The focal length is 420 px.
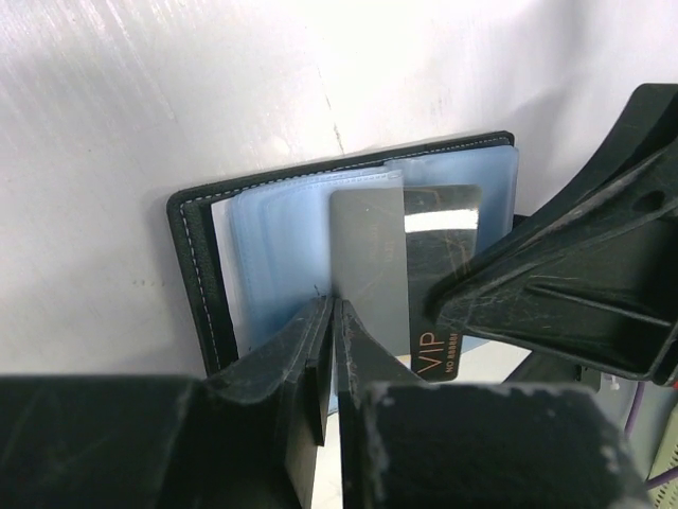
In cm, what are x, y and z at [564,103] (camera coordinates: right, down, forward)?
(11.9, -8.4, 22.2)

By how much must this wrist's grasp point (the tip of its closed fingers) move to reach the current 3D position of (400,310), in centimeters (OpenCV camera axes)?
(2.7, 0.4, 1.6)

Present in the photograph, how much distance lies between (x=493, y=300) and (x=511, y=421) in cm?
13.4

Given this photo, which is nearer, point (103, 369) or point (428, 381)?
point (103, 369)

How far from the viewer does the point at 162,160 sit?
0.112m

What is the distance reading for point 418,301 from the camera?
0.547 ft

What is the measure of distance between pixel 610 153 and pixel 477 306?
3.07 inches

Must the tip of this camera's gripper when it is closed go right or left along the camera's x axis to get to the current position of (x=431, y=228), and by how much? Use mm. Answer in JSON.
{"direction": "right", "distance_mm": 38}

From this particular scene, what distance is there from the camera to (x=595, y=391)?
15.28 inches

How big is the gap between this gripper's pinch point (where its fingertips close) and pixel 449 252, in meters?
0.052

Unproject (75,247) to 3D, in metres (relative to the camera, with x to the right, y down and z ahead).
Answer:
(-0.069, -0.003, 0.105)

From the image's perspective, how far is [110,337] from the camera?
0.116m

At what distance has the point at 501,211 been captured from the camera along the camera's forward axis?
0.194 metres

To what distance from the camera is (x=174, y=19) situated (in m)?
0.104

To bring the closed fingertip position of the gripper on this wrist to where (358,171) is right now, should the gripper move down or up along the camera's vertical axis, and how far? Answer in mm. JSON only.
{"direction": "up", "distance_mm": 46}

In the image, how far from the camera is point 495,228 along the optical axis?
19.5cm

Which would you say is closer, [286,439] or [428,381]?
[286,439]

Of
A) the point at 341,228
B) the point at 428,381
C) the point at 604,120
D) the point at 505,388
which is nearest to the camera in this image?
the point at 505,388

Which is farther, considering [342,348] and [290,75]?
[290,75]

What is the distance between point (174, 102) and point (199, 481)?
0.099 m

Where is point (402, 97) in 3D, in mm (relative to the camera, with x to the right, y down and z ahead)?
(22, -61, 155)

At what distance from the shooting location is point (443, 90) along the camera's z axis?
0.167 m

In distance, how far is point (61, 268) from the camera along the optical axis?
10.5 centimetres

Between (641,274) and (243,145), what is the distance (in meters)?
0.147

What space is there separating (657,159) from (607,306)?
0.177ft

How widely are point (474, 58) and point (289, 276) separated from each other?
12.0 cm

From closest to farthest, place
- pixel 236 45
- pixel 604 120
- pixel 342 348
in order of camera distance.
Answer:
1. pixel 342 348
2. pixel 236 45
3. pixel 604 120
